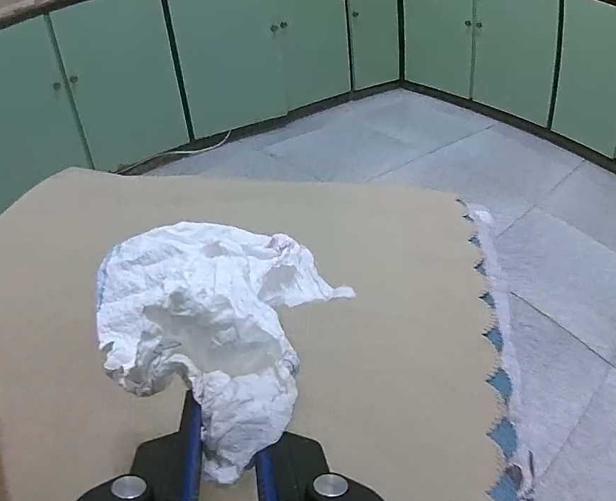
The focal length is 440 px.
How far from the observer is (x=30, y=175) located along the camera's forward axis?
1.318m

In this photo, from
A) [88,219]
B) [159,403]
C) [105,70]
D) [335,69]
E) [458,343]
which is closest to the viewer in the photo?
[159,403]

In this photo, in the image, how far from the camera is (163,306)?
0.127 metres

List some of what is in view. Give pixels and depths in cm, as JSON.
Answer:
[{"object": "crumpled white paper wad", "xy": [213, 318], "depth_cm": 12.3}, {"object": "table", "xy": [398, 347], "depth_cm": 27.5}, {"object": "patterned white cloth", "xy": [505, 375], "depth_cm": 24.9}]

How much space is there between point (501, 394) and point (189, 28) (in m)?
1.640

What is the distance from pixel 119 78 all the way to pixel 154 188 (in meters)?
1.183

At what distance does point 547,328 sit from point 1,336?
1.074 meters

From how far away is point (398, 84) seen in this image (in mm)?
2402

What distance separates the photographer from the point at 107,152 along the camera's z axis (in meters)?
1.490

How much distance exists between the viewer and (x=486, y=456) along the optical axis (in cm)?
20.8

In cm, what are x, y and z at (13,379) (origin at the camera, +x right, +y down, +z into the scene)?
(-21.1, 9.2, 25.3)

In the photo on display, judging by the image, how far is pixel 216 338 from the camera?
121 mm

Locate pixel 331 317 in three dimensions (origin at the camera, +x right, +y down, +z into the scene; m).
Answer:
(0.017, 0.046, 0.299)

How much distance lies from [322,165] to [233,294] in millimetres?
1525

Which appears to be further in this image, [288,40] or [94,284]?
[288,40]

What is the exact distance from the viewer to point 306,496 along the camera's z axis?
7.9 cm

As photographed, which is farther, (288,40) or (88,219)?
(288,40)

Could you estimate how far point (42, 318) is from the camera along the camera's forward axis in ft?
1.002
